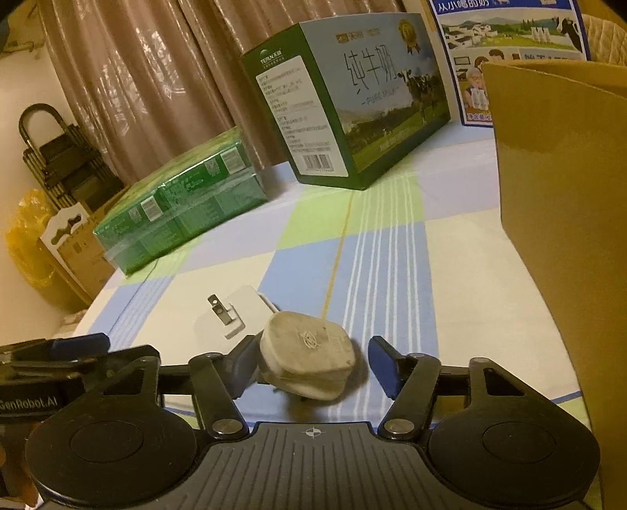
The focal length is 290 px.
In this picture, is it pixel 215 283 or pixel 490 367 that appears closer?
pixel 490 367

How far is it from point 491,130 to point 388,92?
0.176m

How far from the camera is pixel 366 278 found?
0.713 feet

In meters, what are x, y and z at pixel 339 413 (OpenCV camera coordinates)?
(0.015, 0.077, 0.147)

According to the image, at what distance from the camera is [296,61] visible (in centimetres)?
24.5

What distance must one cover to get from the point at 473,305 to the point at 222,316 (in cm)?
16.2

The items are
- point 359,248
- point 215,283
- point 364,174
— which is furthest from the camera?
point 364,174

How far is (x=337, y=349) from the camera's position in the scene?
13.9 centimetres

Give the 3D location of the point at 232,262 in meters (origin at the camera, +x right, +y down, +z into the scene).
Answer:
(-0.087, -0.011, 0.312)

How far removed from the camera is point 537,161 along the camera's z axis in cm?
10.7

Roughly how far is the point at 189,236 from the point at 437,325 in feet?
1.162

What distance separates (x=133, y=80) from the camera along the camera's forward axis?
108.1cm

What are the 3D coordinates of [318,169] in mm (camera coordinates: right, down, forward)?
(8, -129, 353)

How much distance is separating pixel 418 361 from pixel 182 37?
1.539 meters

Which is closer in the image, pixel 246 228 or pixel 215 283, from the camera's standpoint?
pixel 215 283

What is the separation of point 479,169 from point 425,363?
0.898 ft

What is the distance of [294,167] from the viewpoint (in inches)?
15.29

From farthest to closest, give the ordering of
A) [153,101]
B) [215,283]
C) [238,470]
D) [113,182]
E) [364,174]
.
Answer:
[113,182]
[153,101]
[364,174]
[215,283]
[238,470]

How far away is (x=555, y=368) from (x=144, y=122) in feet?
5.749

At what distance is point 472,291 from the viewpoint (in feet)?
0.559

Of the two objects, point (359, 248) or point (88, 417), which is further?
point (359, 248)

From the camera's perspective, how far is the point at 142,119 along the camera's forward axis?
123.3 centimetres

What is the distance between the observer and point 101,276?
38.68 inches
